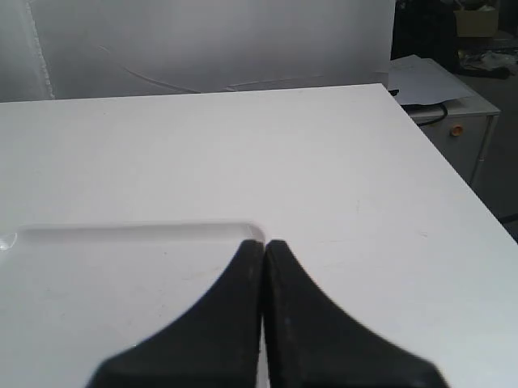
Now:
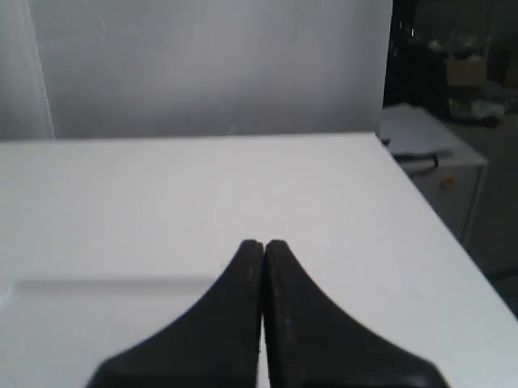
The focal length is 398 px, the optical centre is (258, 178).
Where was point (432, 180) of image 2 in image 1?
[441, 129]
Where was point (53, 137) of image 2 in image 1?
[51, 94]
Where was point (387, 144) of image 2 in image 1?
[395, 95]
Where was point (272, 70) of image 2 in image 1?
[274, 18]
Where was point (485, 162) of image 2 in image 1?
[496, 111]
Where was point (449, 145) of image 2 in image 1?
[459, 96]
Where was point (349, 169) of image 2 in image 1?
[355, 118]
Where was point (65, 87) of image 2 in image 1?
[60, 43]
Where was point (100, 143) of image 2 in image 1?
[99, 100]
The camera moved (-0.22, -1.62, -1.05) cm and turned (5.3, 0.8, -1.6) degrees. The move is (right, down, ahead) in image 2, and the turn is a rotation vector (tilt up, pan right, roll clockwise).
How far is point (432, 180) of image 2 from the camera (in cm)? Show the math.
Same point in image 1: (441, 129)
Lens distortion: small
Corrected for the turn = (441, 129) rotated by (-5.3, -0.8, 1.6) degrees = (434, 171)
Parallax in y = 171 - 180 = -9 px, too small to triangulate
Depth by eye: about 100.5 cm
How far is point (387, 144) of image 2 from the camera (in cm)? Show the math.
Same point in image 1: (395, 95)
Lens distortion: small
Corrected for the turn = (395, 95) rotated by (-5.3, -0.8, 1.6) degrees = (389, 137)
Parallax in y = 137 - 144 = -7 px, too small to triangulate
Depth by eye: about 104.2 cm
